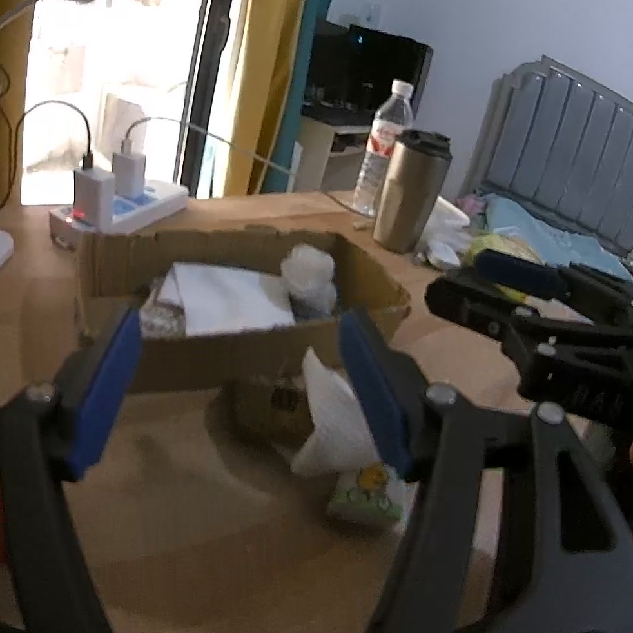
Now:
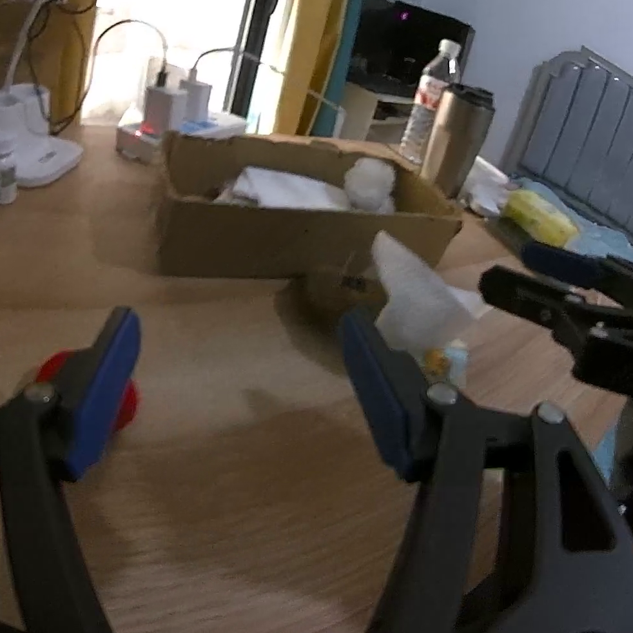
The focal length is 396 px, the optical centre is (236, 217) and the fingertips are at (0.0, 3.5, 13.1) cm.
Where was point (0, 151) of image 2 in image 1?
out of view
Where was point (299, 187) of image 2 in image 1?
[230, 285]
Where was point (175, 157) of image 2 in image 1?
[99, 260]
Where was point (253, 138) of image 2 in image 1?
[181, 227]
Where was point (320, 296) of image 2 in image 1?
[250, 422]
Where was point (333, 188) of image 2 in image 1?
[269, 278]
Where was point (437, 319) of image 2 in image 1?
[365, 449]
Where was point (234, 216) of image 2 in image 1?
[154, 346]
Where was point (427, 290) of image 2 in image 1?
[353, 424]
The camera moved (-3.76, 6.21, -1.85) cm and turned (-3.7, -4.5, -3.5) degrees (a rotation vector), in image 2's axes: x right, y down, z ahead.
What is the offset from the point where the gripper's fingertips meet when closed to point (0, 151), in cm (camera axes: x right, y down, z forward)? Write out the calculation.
Match in image 1: out of view, so can't triangulate
Depth ~ 28.5 cm
Right of the camera ~ -19.6 cm
Down from the camera ~ -5.5 cm
Offset = (right, down, depth) - fingertips = (-19.6, -5.5, 28.5) - (0.0, 3.5, 13.1) = (-19.6, -9.0, 15.4) cm
Would closing now pinch that exact spot? no
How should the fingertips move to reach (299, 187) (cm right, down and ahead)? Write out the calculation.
Match in image 1: (230, 285)
Lens distortion: small
With the camera's turn undone = (230, 285) rotated by (3.7, 4.5, 3.5) degrees = (258, 259)
Parallax in y = 259 - 187 = 72 px
Pixels from centre = 259 - 217 = 42 px
Depth = (focal length * move down - pixels from centre * move ahead) / parallax = (396 * 6.21 - 42 * (-1.85)) / 72 = (2459.16 - (-77.7)) / 72 = 2536.86 / 72 = 35.2 cm
Right of the camera = (x - centre x) * depth / focal length = (299 - 236) * 35.2 / 396 = 5.6 cm
Down from the camera = (y - centre y) * depth / focal length = (187 - 217) * 35.2 / 396 = -2.7 cm
Offset = (right, down, depth) - fingertips = (5.6, -2.7, 35.2) - (0.0, 3.5, 13.1) = (5.6, -6.2, 22.1) cm
Would closing now pinch that exact spot? no
